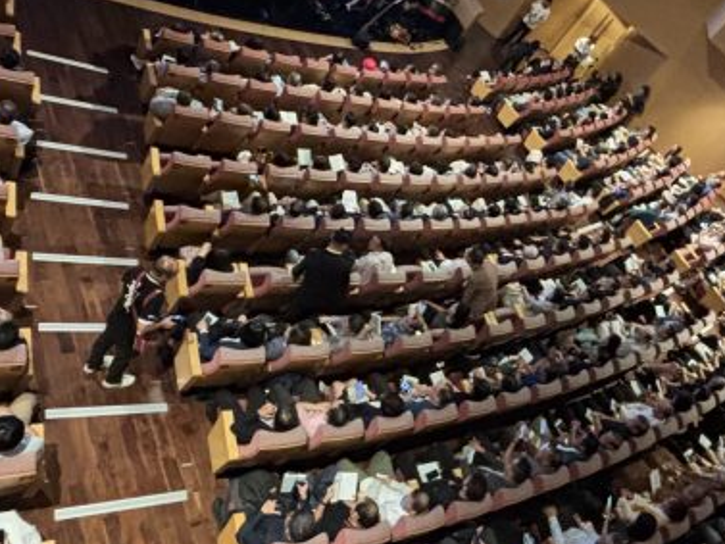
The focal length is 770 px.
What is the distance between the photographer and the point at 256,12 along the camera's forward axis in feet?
28.1

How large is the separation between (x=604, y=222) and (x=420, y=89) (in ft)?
8.60

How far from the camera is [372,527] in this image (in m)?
4.10

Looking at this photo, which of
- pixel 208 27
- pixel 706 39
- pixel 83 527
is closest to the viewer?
pixel 83 527

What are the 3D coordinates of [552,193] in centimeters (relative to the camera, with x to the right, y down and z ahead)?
(210, -87, 806)

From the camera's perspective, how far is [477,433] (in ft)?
17.7

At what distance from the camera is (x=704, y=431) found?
261 inches

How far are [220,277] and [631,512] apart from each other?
10.4 feet

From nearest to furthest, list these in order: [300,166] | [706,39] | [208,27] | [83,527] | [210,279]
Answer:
1. [83,527]
2. [210,279]
3. [300,166]
4. [208,27]
5. [706,39]

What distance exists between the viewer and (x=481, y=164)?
802 cm

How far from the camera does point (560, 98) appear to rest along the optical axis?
9738 mm

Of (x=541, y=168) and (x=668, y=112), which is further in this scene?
(x=668, y=112)

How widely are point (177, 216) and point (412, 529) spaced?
7.91ft

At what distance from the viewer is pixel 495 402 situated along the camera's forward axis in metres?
5.18

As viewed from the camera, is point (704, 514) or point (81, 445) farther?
point (704, 514)

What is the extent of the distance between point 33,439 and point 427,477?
2138 mm

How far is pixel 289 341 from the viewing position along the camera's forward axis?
191 inches

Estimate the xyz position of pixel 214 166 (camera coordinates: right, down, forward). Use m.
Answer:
(-1.00, -0.77, 5.57)

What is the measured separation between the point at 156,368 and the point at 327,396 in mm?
1008

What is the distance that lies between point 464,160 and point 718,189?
502 centimetres

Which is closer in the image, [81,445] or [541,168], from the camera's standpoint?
[81,445]

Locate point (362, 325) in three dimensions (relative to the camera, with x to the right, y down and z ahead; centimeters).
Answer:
(4, 34, 527)

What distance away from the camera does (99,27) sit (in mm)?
6960
